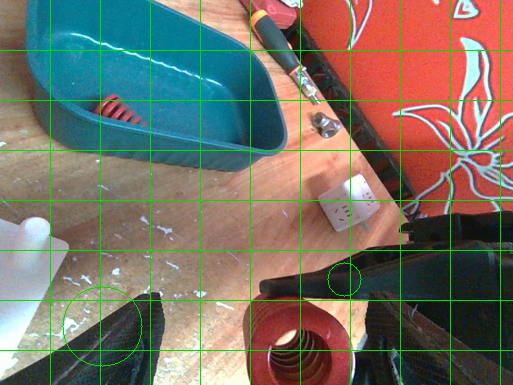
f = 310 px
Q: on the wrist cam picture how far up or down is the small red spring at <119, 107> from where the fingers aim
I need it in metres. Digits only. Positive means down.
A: -0.024
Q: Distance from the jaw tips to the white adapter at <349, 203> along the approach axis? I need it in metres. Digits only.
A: 0.301
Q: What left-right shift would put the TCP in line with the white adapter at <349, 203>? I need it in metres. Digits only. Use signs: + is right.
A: 0.112
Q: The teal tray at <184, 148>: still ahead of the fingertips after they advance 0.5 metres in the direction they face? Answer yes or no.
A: No
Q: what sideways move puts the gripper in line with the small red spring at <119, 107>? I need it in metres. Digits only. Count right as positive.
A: -0.128
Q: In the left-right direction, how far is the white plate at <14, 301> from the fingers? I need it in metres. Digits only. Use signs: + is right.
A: -0.151
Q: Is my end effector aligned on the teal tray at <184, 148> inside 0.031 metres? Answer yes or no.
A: No
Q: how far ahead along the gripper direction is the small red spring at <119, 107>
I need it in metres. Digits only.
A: 0.206
